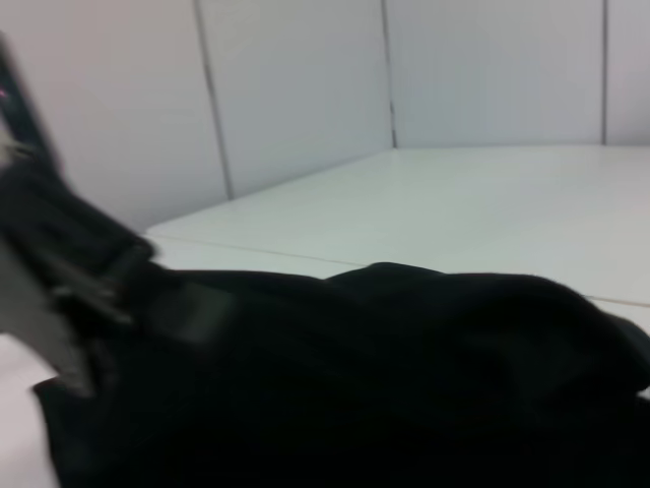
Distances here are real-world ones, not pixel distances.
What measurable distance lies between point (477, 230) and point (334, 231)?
0.166m

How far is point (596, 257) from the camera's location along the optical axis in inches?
20.07

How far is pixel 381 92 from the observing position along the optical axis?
3.871ft

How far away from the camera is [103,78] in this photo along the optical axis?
2.826 feet

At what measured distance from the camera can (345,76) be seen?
3.672 ft

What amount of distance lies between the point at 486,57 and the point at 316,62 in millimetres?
289

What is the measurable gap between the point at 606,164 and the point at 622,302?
1.578 feet

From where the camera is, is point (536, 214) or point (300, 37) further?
point (300, 37)

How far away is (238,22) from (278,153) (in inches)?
8.59

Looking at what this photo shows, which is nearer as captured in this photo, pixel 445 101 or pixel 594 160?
pixel 594 160

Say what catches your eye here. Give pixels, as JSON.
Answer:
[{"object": "shirt", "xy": [406, 367]}]

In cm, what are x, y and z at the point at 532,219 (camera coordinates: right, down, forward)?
(21.0, -2.8, 64.2)

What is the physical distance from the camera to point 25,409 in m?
0.393

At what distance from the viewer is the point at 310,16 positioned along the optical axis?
1.046 metres

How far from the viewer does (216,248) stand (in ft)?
2.324

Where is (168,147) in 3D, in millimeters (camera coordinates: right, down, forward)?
(-248, -150, 941)

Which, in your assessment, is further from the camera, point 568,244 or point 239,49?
point 239,49

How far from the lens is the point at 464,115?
43.63 inches
